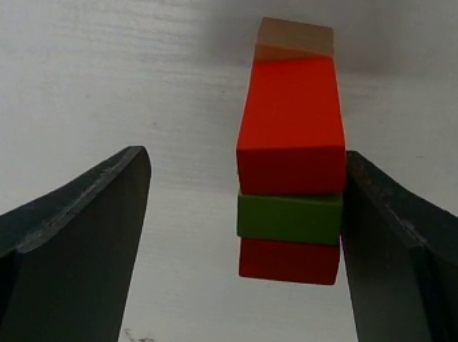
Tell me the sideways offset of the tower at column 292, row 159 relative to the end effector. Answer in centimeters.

1.3 cm to the right

